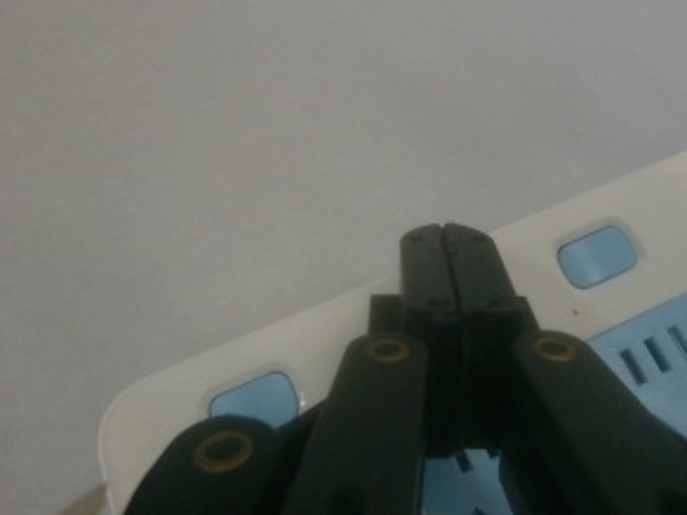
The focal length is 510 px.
From the lens, the blue button at x=596, y=257 is about 11.9 centimeters away.
The real width of the blue button at x=596, y=257 is roughly 1.1 centimeters.
The blue button at x=596, y=257 lies at a distance from the white power strip at x=683, y=236 of about 2.2 centimeters.
